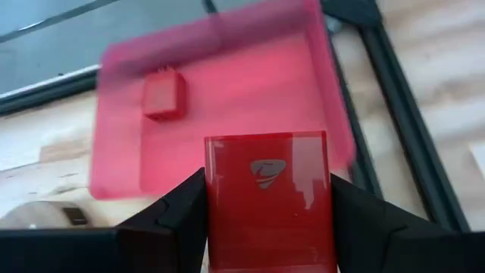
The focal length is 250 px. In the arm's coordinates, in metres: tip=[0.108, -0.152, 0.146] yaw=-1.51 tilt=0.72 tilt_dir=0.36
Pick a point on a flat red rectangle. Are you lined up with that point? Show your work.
Flat red rectangle: at (267, 195)
Where the gripper would land if it went straight down: (266, 179)
Error right in the image ≈ 0.004 m
Error up in the image ≈ -0.009 m
Image right, in the arm's axes = (cos(yaw), sin(yaw)) = (cos(-1.51), sin(-1.51)) = (0.061, -0.998)
Image up, in the arm's axes = (-sin(yaw), cos(yaw)) = (0.998, 0.061)
Move = error right × image right + error up × image up = 0.004 × (0.061, -0.998) + (-0.009) × (0.998, 0.061) = (-0.009, -0.005) m
Target = tip + move = (0.108, -0.152) + (-0.009, -0.005) = (0.099, -0.157) m
Distance to move = √((-0.009)² + (-0.005)²) = 0.010 m
Lined up (within 0.02 m)? 0.010 < 0.02, so yes
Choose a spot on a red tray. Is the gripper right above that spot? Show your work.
Red tray: at (226, 68)
Where the gripper would land if it went straight down: (266, 179)
Error right in the image ≈ -0.074 m
Error up in the image ≈ 0.174 m
Image right, in the arm's axes = (cos(yaw), sin(yaw)) = (cos(-1.51), sin(-1.51)) = (0.061, -0.998)
Image up, in the arm's axes = (-sin(yaw), cos(yaw)) = (0.998, 0.061)
Move = error right × image right + error up × image up = -0.074 × (0.061, -0.998) + 0.174 × (0.998, 0.061) = (0.169, 0.084) m
Target = tip + move = (0.108, -0.152) + (0.169, 0.084) = (0.277, -0.068) m
Distance to move = √(0.169² + 0.084²) = 0.189 m
Lined up (within 0.02 m)? 0.189 ≥ 0.02, so no
